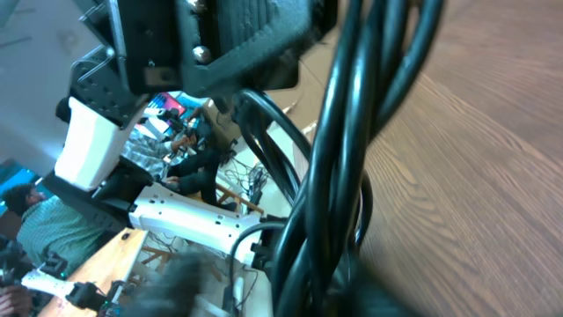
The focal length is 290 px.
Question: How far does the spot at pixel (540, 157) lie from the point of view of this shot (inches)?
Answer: Around 15.6 in

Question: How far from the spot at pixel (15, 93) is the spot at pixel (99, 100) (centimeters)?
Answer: Around 390.2 cm

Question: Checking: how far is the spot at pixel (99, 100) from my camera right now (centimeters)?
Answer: Around 25.2 cm

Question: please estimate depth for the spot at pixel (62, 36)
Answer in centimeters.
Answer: Around 273.9 cm

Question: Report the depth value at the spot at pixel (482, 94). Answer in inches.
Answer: Around 21.4 in

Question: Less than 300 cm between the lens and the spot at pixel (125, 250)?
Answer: Yep

